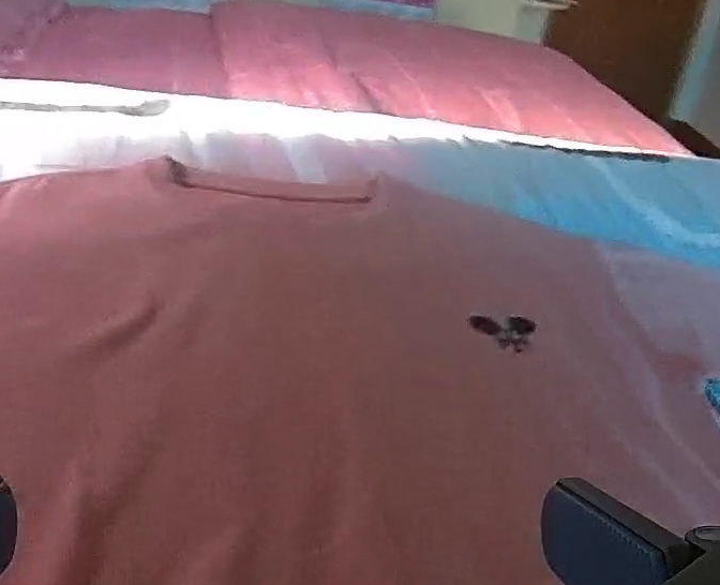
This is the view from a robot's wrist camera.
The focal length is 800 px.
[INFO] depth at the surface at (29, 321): 425 mm
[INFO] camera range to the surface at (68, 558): 301 mm
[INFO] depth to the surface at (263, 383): 427 mm
